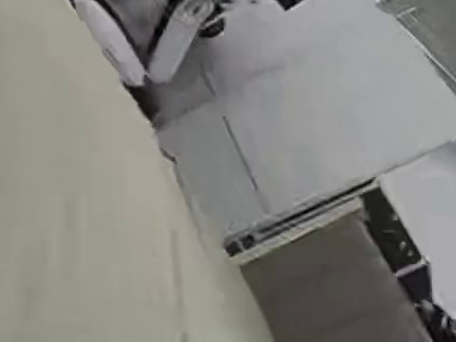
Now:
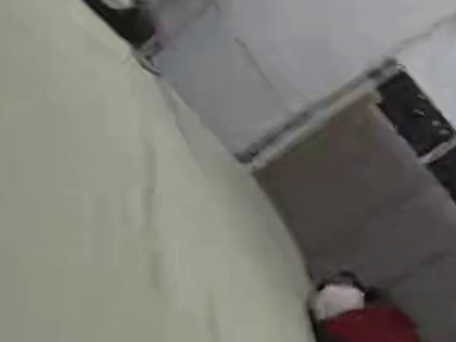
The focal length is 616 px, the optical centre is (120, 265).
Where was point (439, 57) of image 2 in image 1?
[416, 183]
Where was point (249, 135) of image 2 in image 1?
[234, 227]
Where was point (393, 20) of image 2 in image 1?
[383, 142]
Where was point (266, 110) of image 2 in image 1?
[251, 206]
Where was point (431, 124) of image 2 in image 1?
[399, 244]
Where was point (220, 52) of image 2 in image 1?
[214, 144]
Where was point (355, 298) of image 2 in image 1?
out of view
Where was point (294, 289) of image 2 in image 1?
out of view
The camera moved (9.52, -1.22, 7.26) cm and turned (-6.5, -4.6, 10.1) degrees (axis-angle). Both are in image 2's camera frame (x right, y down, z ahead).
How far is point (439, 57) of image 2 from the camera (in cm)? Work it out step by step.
Same point in image 1: (416, 183)
Lens distortion: too large to triangulate
Estimated depth ≈ 695.5 cm
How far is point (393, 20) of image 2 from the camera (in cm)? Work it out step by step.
Same point in image 1: (383, 142)
Lens distortion: too large to triangulate
Estimated depth ≈ 269.7 cm
